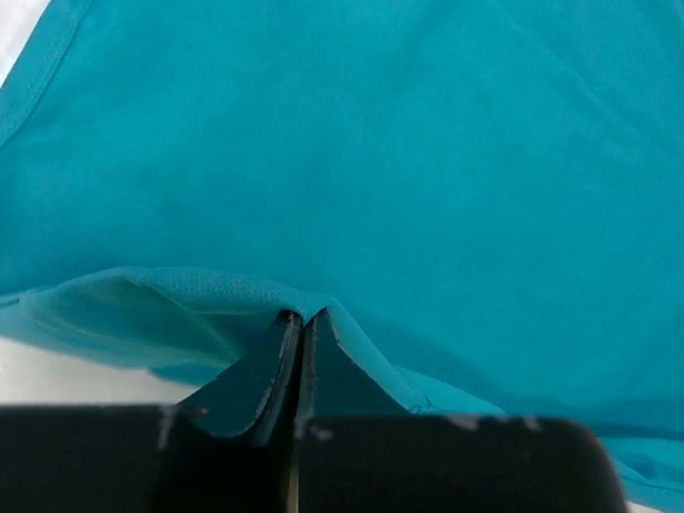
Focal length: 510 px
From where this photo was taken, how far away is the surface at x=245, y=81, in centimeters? 24.4 cm
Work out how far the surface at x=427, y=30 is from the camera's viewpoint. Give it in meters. 0.286 m
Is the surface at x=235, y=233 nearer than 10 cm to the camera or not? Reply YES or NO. NO
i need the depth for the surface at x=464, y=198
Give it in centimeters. 30.8 cm
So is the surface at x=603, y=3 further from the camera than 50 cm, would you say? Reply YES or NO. NO
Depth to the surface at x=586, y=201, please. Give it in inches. 14.0 in
